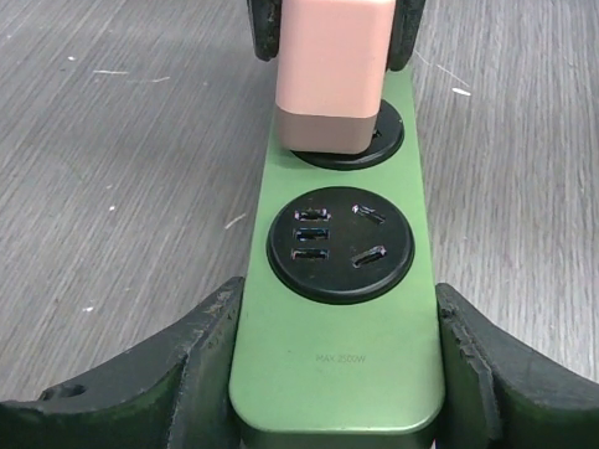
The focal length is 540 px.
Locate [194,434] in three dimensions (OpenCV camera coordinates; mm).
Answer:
(-18, 37, 95)

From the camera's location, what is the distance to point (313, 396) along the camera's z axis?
109 millimetres

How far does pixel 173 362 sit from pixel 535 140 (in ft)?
0.643

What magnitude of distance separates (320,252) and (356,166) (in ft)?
0.105

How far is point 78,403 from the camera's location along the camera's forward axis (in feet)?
0.222

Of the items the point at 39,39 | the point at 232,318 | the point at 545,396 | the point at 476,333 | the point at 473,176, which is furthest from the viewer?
the point at 39,39

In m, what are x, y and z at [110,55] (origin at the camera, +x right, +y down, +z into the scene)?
(-0.094, -0.085, 0.279)

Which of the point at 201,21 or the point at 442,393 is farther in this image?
the point at 201,21

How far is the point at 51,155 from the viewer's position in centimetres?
24.1

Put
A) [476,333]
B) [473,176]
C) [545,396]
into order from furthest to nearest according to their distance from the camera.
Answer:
[473,176] > [476,333] > [545,396]

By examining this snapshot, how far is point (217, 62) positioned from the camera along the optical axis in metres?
0.271

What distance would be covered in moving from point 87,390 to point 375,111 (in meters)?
0.092

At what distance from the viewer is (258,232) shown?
13.5 cm

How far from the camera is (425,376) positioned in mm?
110

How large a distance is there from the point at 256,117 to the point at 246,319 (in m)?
0.144

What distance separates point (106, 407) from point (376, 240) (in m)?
0.077

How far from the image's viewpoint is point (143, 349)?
0.320ft

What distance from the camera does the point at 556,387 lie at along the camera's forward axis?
7.2 cm

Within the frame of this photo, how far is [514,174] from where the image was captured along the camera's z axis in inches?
8.61

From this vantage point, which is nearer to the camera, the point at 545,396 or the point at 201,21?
the point at 545,396

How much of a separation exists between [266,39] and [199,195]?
10.3 centimetres

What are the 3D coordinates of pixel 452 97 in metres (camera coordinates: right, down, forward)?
(0.072, -0.060, 0.248)
